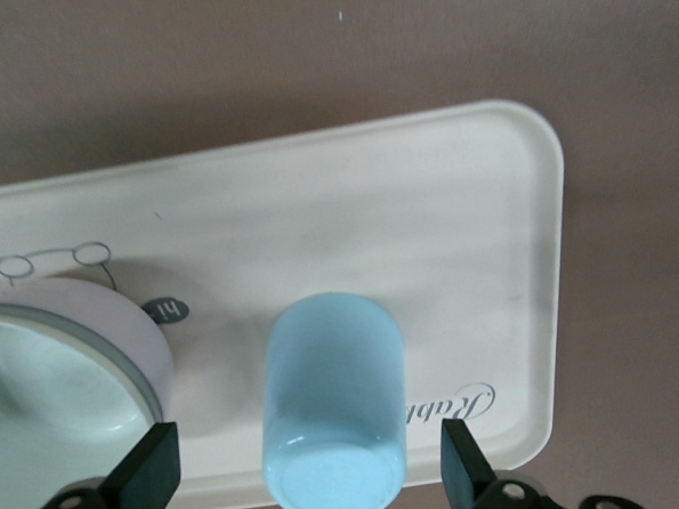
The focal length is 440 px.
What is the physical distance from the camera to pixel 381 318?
0.23 metres

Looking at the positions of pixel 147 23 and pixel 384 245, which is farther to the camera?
pixel 384 245

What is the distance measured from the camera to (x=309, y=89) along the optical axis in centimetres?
18.9

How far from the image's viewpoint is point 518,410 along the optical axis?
0.26 metres

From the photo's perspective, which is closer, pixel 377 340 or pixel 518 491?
pixel 518 491

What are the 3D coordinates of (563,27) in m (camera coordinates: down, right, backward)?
(-0.093, 0.092, -0.181)

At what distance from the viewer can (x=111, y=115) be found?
0.630 ft

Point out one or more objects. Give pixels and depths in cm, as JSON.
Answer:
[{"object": "white bowl", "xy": [69, 364], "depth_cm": 22.4}, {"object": "tray", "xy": [451, 234], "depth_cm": 21.5}, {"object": "light blue cup", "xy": [334, 410], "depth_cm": 16.2}]

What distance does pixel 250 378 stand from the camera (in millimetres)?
249

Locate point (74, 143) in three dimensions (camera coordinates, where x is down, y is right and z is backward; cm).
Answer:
(-5.0, -11.8, -19.6)

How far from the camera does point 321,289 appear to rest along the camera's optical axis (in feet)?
0.74

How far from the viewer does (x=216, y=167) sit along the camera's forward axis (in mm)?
201

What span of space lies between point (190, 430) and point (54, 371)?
0.08m

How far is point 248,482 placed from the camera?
0.926 ft

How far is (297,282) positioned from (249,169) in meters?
0.06

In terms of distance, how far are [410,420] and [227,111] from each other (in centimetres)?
19.8

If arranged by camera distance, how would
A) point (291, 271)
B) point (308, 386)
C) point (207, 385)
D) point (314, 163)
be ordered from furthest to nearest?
1. point (207, 385)
2. point (291, 271)
3. point (314, 163)
4. point (308, 386)

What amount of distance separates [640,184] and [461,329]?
111 mm
